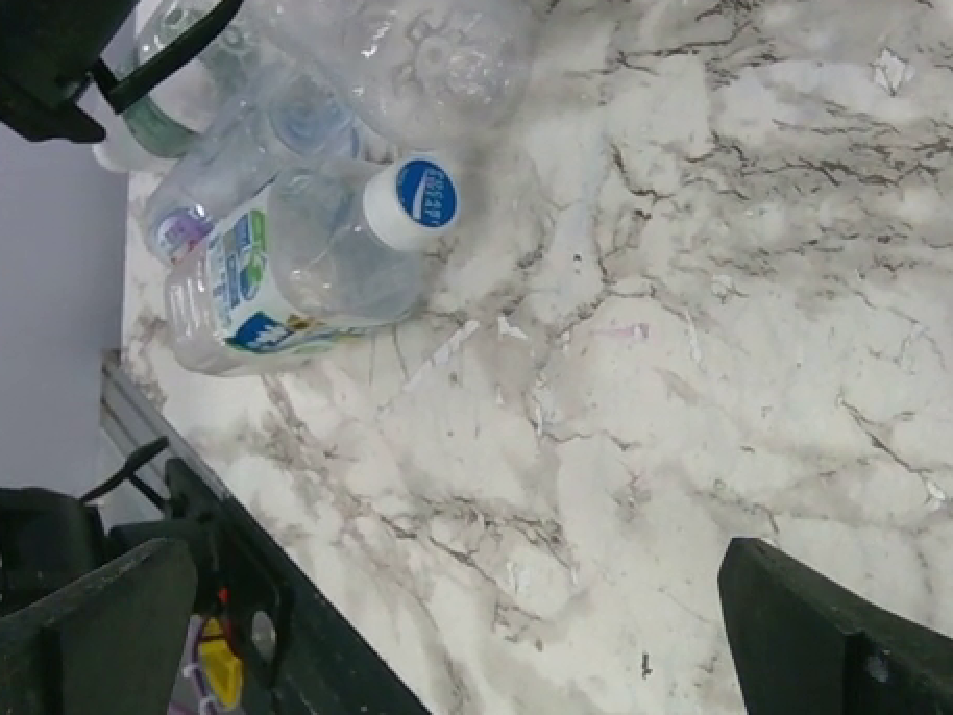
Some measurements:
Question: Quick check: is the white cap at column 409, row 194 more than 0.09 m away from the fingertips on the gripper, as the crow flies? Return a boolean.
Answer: true

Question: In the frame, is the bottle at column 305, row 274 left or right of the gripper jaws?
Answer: left

